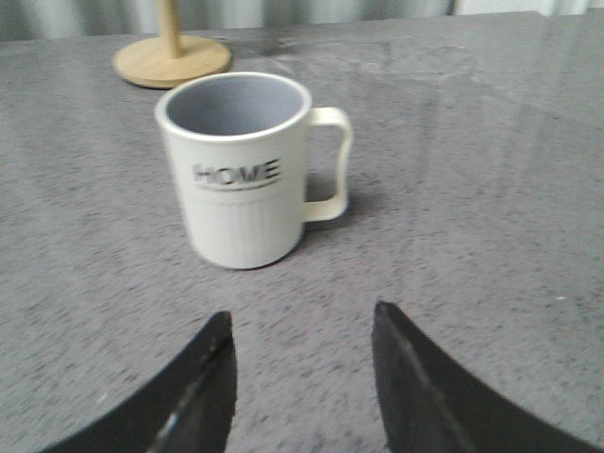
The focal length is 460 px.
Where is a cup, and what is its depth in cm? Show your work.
Position in the image: (233, 127)
Edge pixels: (239, 73), (289, 251)
Apparent size = √((289 - 239)² + (251 - 73)²) = 185 px
True size ≈ 11.6 cm
Depth = focal length · true size / apparent size = 460 · 11.6 / 185 = 28.8 cm
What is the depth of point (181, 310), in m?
0.27
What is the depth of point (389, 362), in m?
0.10
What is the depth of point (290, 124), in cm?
24.0
